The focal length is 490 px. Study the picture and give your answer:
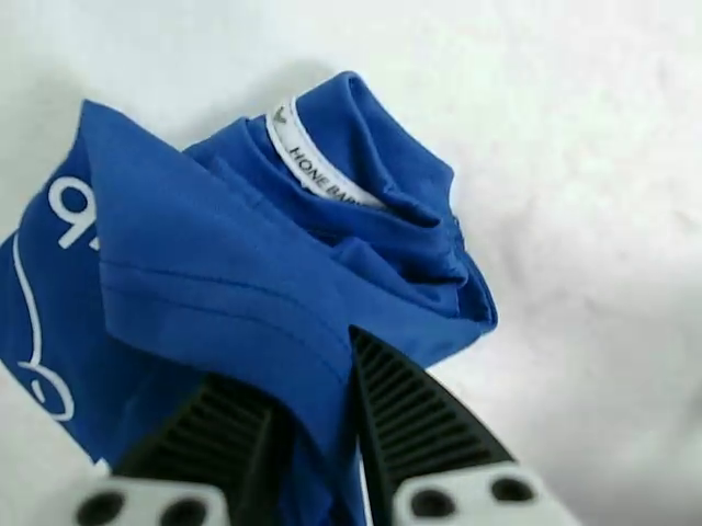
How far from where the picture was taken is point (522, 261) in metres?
0.183

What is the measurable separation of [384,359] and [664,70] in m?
0.136

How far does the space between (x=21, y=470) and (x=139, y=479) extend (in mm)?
188

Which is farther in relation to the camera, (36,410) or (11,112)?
(36,410)

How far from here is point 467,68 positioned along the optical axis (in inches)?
6.34

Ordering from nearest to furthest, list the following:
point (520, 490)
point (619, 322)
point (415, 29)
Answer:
point (520, 490) < point (415, 29) < point (619, 322)

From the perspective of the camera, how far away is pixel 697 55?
6.26 inches

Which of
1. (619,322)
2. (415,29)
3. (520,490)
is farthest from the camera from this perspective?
(619,322)

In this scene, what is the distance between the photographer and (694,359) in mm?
197

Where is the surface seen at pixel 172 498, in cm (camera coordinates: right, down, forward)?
(-2.6, 3.4, 7.2)

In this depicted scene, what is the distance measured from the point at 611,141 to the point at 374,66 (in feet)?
0.276

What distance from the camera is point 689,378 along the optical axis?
0.199 meters

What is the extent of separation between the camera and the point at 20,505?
22.4 centimetres

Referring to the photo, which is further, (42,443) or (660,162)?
(42,443)

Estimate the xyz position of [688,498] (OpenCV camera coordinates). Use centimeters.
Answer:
(15.1, 10.5, 22.0)

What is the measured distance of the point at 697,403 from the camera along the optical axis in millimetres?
203

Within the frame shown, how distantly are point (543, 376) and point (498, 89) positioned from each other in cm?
11.3

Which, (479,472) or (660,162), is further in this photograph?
(660,162)

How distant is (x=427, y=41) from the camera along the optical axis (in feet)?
0.520

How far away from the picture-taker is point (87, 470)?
0.217 meters

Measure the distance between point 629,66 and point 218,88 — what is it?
5.26 inches

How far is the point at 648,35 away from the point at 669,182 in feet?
0.163

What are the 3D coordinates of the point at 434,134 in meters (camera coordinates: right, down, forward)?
(0.029, -0.044, 0.168)
